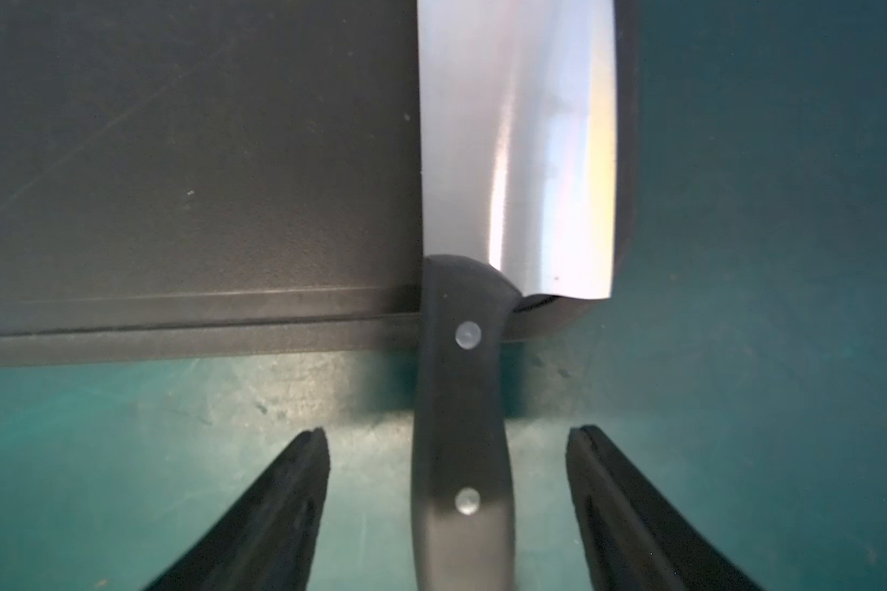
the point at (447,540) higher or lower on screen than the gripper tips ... lower
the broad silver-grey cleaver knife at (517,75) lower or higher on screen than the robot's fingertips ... higher
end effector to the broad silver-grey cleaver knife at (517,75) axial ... 6.8cm
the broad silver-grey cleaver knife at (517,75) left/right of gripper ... right
